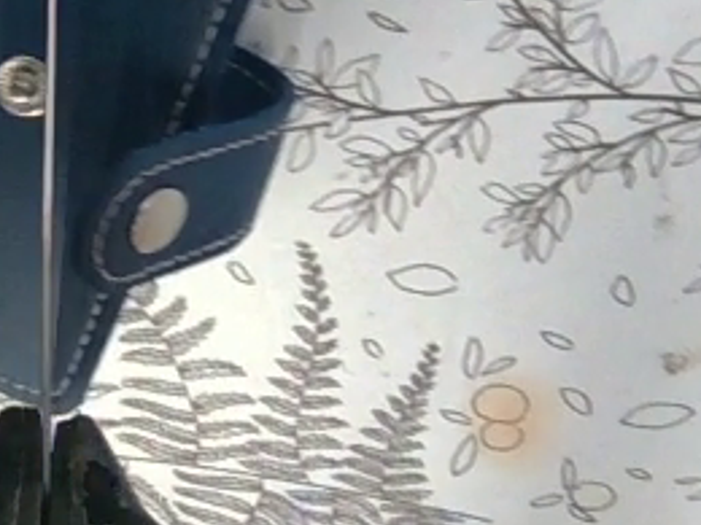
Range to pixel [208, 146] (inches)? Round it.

About 6in from the camera.

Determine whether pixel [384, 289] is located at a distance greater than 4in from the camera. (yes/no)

Yes

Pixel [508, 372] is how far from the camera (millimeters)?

The depth is 207mm.

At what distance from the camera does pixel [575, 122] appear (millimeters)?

Looks like 188mm.

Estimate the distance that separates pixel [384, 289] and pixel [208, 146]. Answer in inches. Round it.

About 2in.

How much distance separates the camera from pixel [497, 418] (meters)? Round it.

Looks like 0.21m.

